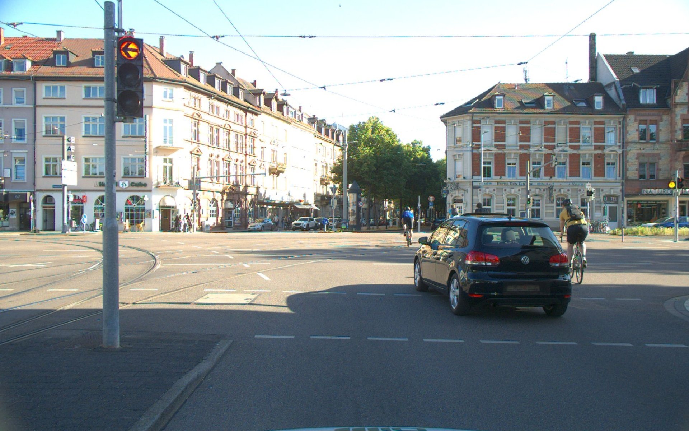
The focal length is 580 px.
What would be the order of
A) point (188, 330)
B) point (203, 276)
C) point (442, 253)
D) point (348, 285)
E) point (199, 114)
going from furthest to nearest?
point (199, 114), point (203, 276), point (348, 285), point (442, 253), point (188, 330)

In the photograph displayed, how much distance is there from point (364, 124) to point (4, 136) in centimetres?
3768

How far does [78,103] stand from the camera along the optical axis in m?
57.1

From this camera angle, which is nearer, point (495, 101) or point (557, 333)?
point (557, 333)

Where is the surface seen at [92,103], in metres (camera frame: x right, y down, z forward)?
(-25.44, -10.18, 57.09)

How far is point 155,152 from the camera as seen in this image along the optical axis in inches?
2247

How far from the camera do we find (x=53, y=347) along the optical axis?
6.15 metres

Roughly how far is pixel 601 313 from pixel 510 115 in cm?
5138

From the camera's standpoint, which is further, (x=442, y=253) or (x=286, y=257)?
(x=286, y=257)

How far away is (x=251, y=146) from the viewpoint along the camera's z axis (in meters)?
74.3

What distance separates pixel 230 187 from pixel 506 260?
206 ft

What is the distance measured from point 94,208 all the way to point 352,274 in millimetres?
50015

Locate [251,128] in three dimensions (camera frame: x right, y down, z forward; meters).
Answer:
(-12.69, -10.18, 74.40)

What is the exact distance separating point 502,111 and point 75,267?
161ft

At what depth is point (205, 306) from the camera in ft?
28.6

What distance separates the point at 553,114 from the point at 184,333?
56240mm

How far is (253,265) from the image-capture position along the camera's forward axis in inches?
610

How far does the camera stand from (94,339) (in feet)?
21.2

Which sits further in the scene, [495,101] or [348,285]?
[495,101]

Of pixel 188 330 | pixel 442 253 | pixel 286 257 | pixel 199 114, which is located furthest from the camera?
pixel 199 114

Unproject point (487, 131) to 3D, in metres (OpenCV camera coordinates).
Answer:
(13.76, -7.66, 58.02)

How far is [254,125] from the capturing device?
75437mm

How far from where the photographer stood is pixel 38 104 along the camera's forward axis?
187 feet
